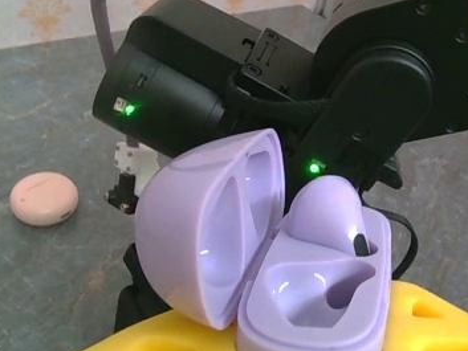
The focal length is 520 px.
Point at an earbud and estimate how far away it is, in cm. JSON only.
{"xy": [325, 216], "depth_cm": 8.7}
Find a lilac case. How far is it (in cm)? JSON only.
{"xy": [219, 254], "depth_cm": 7.6}
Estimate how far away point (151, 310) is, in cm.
25.9
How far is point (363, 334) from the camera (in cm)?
6.5
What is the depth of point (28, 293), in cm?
36.0
